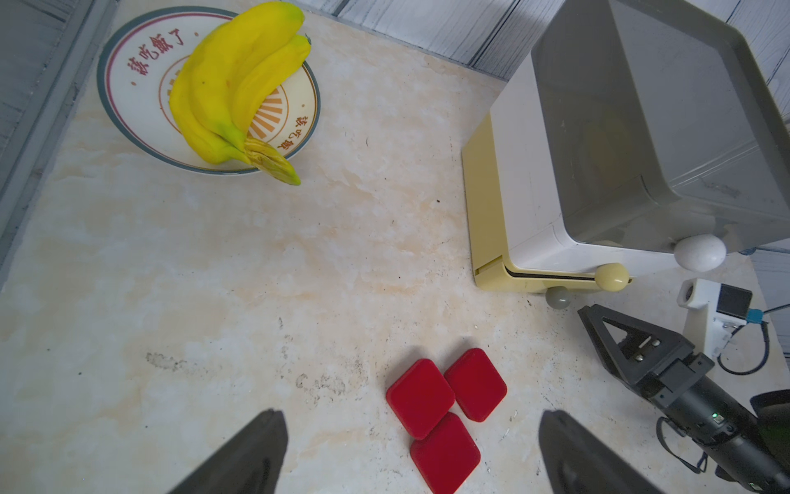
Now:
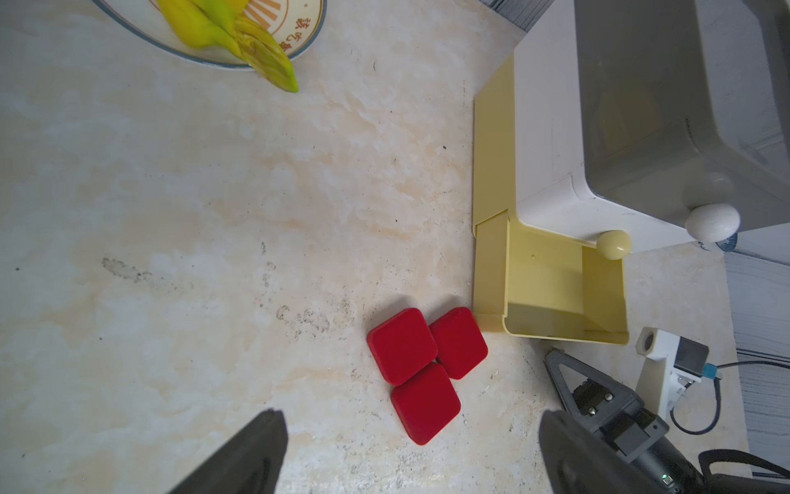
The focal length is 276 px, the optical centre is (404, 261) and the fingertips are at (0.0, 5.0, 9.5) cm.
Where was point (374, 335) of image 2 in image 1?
[392, 390]
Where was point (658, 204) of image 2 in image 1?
[642, 241]
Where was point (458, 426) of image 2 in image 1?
[481, 475]
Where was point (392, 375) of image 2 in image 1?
[414, 428]
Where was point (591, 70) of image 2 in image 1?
[556, 131]
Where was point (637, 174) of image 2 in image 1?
[609, 223]
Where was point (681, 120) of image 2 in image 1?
[637, 177]
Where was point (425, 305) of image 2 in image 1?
[436, 354]
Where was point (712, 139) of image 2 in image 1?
[667, 194]
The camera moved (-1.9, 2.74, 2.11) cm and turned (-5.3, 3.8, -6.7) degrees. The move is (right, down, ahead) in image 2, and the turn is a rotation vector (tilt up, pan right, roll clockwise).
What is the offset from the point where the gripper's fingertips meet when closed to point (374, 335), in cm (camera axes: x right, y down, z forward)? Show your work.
In image 1: (392, 390)
Lens distortion: small, but non-square pixels can throw off triangulation
Depth by eye ≈ 25.8 cm
Right of the camera ≈ -2.8 cm
Down from the camera ≈ 6.5 cm
Offset = (right, down, depth) - fingertips = (-2.8, 6.5, 25.8) - (0.0, 5.0, 9.5) = (-2.8, 1.5, 16.3) cm
Would closing now pinch that exact spot? no
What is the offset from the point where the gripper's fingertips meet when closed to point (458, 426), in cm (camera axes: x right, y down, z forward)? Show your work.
In image 1: (481, 475)
Lens distortion: small, but non-square pixels can throw off triangulation
Depth by eye ≈ 29.9 cm
Right of the camera ≈ 5.8 cm
Down from the camera ≈ 16.6 cm
Offset = (right, down, depth) - fingertips = (5.8, 16.6, 29.9) - (0.0, 5.0, 9.5) = (5.8, 11.6, 20.4) cm
Would closing now pinch that exact spot? no
